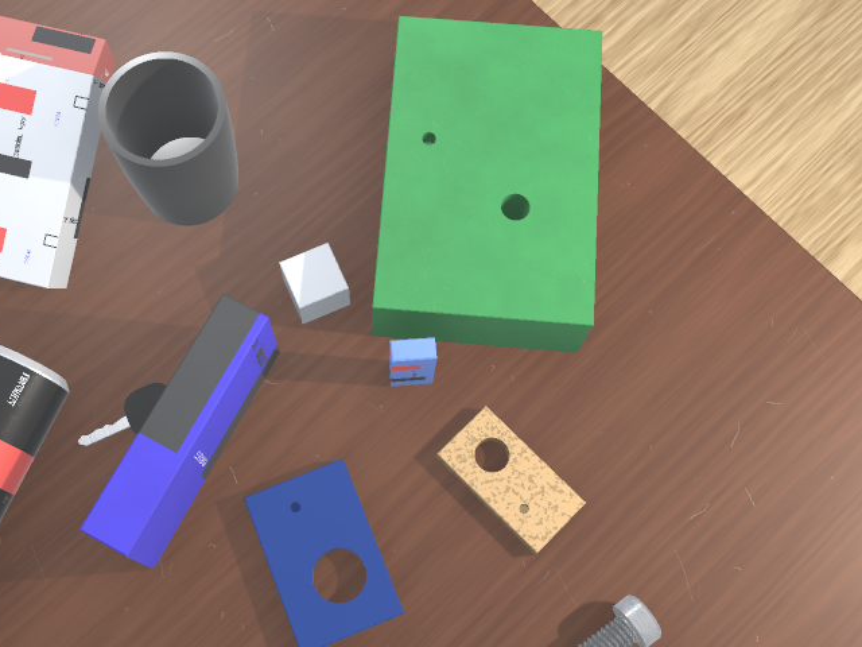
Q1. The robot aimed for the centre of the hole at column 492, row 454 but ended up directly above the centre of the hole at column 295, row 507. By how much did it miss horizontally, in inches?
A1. 4.1 inches

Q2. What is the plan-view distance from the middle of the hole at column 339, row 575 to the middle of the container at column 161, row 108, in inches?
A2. 9.3 inches

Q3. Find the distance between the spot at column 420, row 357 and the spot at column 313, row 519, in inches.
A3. 4.0 inches

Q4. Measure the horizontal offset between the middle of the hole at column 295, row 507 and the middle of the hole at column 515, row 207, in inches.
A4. 7.3 inches

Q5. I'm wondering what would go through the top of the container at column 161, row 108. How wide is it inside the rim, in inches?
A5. 2.2 inches

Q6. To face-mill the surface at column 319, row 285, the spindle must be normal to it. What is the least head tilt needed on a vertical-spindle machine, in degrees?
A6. 0°

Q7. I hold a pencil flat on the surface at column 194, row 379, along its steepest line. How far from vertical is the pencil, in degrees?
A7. 90°

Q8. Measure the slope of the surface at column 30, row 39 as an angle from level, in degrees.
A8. 0°

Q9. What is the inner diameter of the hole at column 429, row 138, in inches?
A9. 0.3 inches

